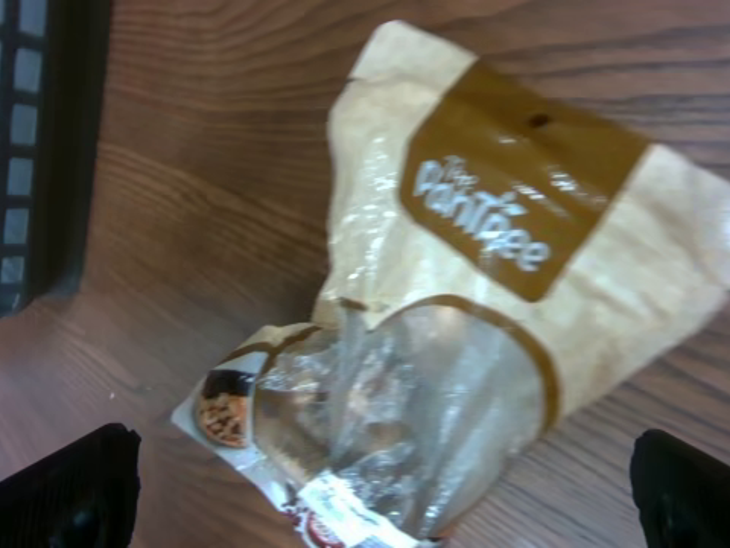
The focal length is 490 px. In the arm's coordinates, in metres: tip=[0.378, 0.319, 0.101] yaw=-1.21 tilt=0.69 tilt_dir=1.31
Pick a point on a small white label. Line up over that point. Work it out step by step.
Small white label: pixel (329, 497)
Going straight down, the gripper lands at: (535, 367)
Error right in the picture ~ -0.078 m
Error up in the picture ~ -0.062 m
Picture right, in the arm's axes = (cos(yaw), sin(yaw)) = (cos(-1.21), sin(-1.21)) = (0.353, -0.936)
Picture up, in the arm's axes = (-sin(yaw), cos(yaw)) = (0.936, 0.353)
Move = error right * picture right + error up * picture up = -0.078 * (0.353, -0.936) + (-0.062) * (0.936, 0.353) = (-0.086, 0.051) m
Goal = tip + move = (0.378, 0.319) + (-0.086, 0.051) = (0.292, 0.370) m
Distance to move = sqrt((-0.086)**2 + 0.051**2) = 0.100 m
Lined up before moving (within 0.02 m)? 0.100 >= 0.02, so no
